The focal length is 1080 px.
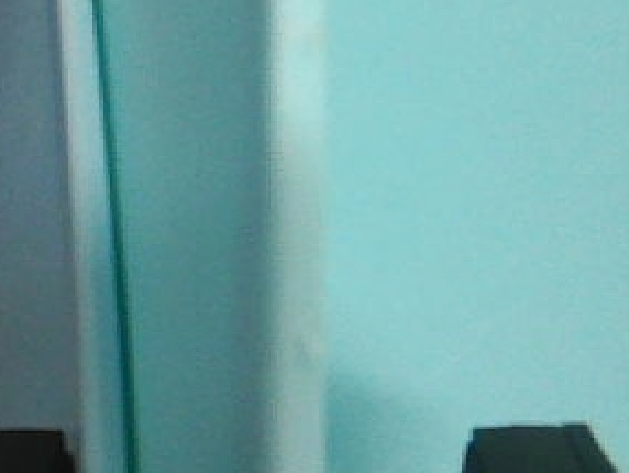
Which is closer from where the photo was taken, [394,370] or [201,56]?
[201,56]

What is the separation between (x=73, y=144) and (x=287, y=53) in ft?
0.121

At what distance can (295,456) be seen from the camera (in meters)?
0.086

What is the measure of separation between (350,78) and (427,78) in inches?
0.64

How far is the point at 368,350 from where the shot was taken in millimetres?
214

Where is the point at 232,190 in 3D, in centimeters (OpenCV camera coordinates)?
(-0.7, -0.4, 9.1)

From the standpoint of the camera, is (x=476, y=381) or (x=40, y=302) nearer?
(x=40, y=302)

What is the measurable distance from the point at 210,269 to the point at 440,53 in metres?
0.140

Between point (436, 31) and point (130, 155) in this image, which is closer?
point (130, 155)

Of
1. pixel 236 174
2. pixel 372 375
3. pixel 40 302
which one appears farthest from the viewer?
pixel 372 375

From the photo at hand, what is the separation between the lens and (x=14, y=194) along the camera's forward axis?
0.524ft

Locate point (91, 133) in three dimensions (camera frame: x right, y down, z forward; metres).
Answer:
(-0.023, -0.011, 0.112)

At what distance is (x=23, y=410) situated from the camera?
0.456ft

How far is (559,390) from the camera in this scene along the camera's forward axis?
21.6 centimetres

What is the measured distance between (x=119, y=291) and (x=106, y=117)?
0.063 feet

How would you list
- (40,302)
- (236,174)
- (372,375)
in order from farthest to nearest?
(372,375) > (40,302) > (236,174)

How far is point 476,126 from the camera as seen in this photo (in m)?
0.223

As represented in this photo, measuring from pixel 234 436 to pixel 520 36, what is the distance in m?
0.155

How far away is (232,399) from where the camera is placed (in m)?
0.091

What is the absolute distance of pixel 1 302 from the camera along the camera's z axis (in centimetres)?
18.0

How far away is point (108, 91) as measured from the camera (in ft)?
0.366

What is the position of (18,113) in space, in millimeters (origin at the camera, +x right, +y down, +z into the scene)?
(-43, -18, 154)
